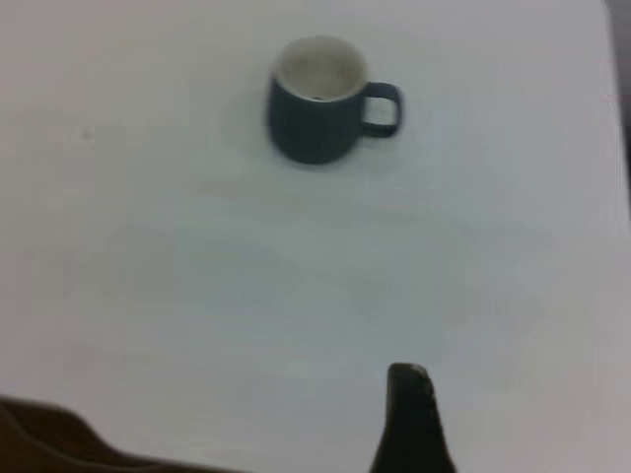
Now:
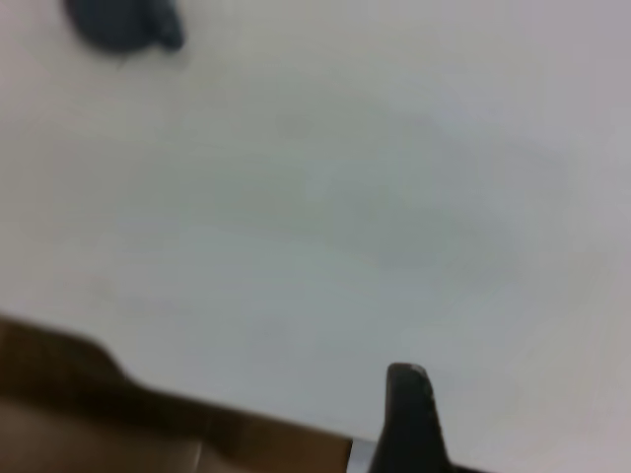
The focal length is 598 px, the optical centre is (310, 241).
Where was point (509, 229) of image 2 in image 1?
[491, 261]
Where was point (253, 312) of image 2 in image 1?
[241, 363]
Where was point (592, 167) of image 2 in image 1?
[565, 197]
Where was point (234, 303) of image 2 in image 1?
[220, 354]
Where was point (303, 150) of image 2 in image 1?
[281, 197]
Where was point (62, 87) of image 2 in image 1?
[37, 151]
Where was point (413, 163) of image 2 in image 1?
[391, 203]
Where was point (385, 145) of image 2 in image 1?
[362, 188]
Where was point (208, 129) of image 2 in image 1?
[185, 183]
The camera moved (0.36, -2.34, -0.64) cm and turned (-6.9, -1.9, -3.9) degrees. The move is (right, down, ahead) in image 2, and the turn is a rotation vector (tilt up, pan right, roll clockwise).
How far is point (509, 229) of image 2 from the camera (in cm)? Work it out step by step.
In image 1: (491, 261)
Lens distortion: small
With the camera's turn undone = (491, 261) rotated by (6.9, 1.9, 3.9) degrees = (514, 202)
Disparity in y = 202 - 229 = -27 px
Pixels from centre = 202 - 241 = -39 px
Depth = (focal length × move down - pixels from centre × move ahead) / disparity = (598 × (-2.34) - (-39) × (-0.64)) / (-27) = (-1399.32 - 24.96) / (-27) = -1424.28 / (-27) = 52.8 cm
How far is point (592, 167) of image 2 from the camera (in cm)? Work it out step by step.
In image 1: (565, 197)
Lens distortion: small
With the camera's turn undone = (565, 197) rotated by (6.9, 1.9, 3.9) degrees = (598, 141)
Disparity in y = 141 - 167 = -26 px
Pixels from centre = 141 - 241 = -100 px
Depth = (focal length × move down - pixels from centre × move ahead) / disparity = (598 × (-2.34) - (-100) × (-0.64)) / (-26) = (-1399.32 - 64) / (-26) = -1463.32 / (-26) = 56.3 cm
